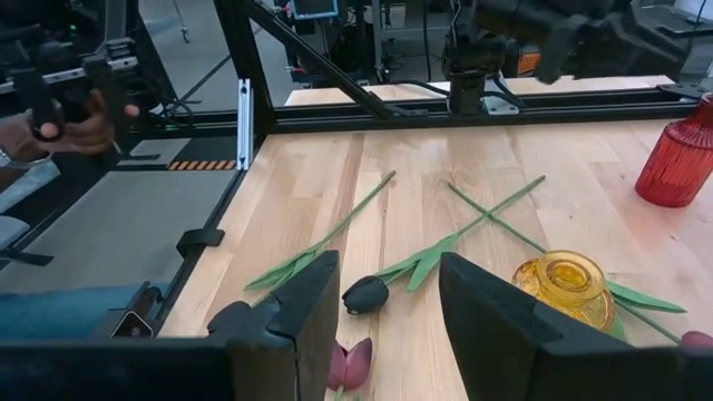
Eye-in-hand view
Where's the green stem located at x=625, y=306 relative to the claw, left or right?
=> right
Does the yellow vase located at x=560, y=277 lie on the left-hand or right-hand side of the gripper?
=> right
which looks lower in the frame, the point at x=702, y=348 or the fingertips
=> the point at x=702, y=348
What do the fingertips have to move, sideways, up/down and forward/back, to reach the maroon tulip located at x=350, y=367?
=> left 1.8 cm, down 17.6 cm, forward 13.4 cm
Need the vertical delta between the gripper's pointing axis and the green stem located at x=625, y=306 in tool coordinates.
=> down 15.5 cm
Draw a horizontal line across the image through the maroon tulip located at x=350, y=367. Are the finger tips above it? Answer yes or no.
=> yes
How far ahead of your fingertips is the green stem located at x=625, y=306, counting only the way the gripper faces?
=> 18.4 cm
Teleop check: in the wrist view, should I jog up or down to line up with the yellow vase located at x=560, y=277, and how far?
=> down 8.8 cm
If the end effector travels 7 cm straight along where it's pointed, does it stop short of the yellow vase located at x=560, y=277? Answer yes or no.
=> yes
